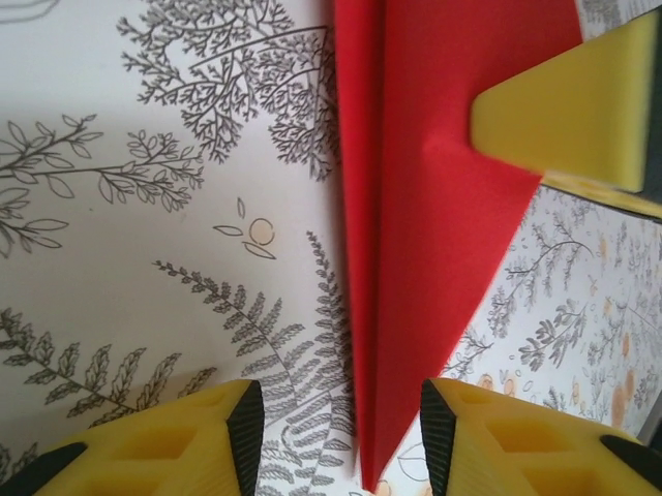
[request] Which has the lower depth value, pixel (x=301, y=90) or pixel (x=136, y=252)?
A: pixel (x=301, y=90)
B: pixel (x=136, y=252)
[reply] B: pixel (x=136, y=252)
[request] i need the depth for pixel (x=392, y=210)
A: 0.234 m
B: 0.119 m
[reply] B: 0.119 m
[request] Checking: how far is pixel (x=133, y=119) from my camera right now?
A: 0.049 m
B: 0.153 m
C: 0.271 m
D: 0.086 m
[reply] D: 0.086 m
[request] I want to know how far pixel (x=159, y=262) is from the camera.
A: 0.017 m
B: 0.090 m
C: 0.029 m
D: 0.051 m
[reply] B: 0.090 m
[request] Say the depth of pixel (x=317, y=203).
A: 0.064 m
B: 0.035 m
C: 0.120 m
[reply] C: 0.120 m
